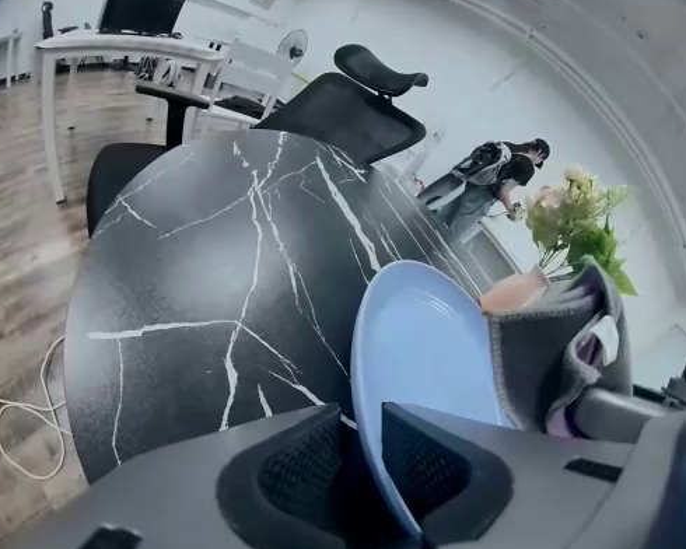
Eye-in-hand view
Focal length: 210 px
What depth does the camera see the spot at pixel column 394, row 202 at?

42.6 centimetres.

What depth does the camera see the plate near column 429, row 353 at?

17.5 centimetres.

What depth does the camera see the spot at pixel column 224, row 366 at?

8.9 centimetres.

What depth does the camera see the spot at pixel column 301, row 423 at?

7.8 centimetres.

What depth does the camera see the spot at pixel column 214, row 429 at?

6.9 centimetres.

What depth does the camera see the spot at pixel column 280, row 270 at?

14.6 centimetres.

